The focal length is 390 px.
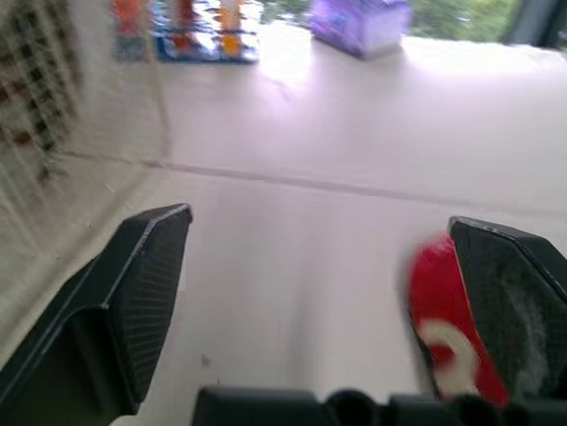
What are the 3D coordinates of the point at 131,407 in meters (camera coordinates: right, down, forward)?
(-0.027, 0.034, 0.068)

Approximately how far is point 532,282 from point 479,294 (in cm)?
1.9

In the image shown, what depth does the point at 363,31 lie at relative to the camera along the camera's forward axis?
48.0cm

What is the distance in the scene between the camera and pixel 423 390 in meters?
0.184

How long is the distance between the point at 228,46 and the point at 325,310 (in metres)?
0.361

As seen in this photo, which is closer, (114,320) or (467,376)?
(114,320)

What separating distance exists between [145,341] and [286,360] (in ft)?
0.452

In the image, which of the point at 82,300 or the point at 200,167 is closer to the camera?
the point at 82,300

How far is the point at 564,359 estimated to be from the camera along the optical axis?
2.40 inches

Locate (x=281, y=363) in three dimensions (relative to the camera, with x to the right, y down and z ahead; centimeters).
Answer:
(-0.1, 7.6, 19.5)

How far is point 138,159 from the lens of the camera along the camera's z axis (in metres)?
0.303

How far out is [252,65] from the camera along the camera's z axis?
0.468m

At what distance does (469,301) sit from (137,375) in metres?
0.074

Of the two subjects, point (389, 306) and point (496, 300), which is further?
point (389, 306)

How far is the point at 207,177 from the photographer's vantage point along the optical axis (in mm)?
301

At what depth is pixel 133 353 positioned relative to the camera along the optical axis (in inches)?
2.59

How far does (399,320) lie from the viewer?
0.211 metres

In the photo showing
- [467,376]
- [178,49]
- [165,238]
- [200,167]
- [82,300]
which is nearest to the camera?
[82,300]

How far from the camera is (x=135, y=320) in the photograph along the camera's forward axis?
0.066 m

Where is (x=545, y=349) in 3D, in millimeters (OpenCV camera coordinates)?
(44, 23, 65)

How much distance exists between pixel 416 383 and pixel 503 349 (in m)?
0.126

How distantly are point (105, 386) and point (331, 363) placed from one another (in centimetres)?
15.0

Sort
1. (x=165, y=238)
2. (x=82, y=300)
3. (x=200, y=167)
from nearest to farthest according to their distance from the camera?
(x=82, y=300)
(x=165, y=238)
(x=200, y=167)
